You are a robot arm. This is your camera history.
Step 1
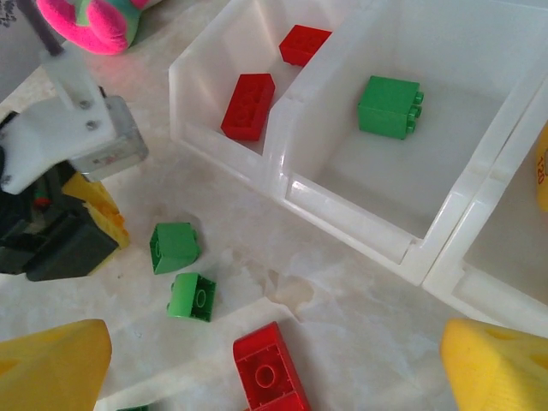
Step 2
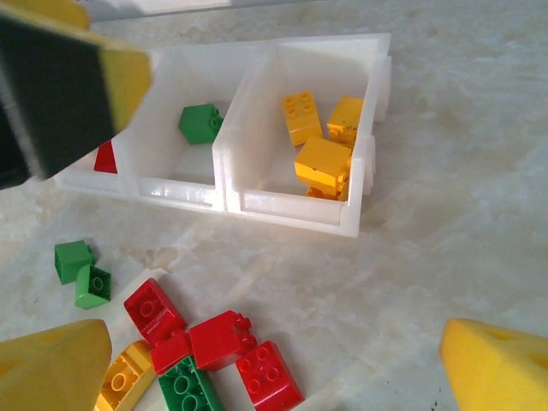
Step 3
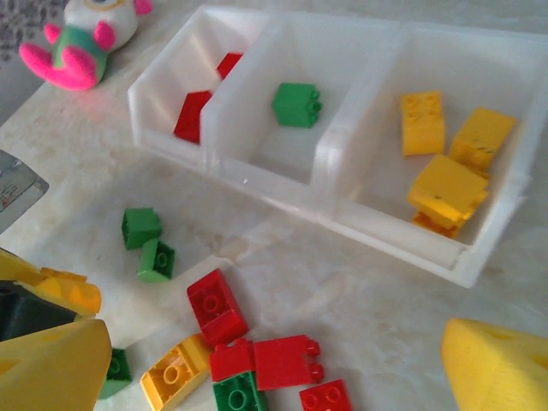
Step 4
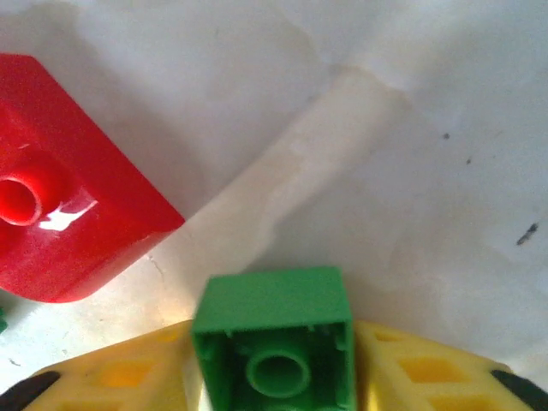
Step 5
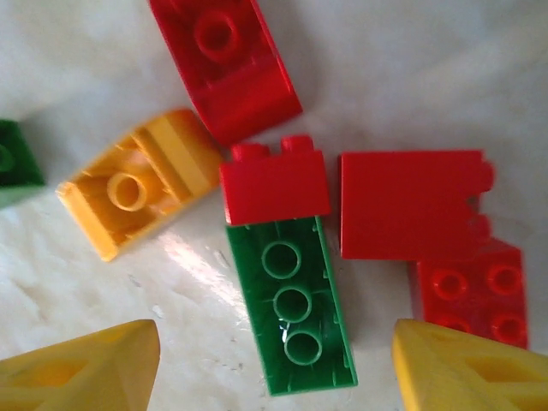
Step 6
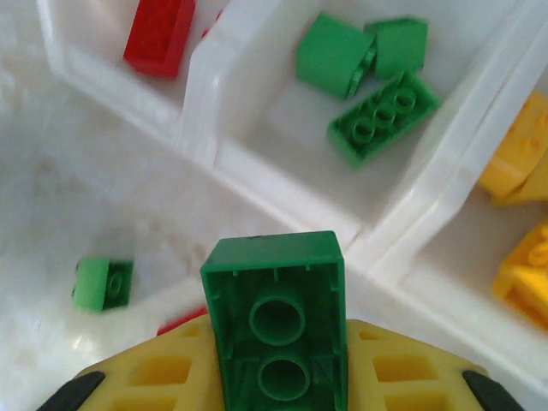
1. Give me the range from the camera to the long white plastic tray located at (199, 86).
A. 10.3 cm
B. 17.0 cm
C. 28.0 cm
B
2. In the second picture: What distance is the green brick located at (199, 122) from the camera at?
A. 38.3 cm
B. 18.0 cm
A
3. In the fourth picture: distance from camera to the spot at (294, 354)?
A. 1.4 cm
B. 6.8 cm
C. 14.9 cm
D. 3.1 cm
B
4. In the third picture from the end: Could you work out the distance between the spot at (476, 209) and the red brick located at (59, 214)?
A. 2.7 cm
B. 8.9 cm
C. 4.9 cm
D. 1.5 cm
B
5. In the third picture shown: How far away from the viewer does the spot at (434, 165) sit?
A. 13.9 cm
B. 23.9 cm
B
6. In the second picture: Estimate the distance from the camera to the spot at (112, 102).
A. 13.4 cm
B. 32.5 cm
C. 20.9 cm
A
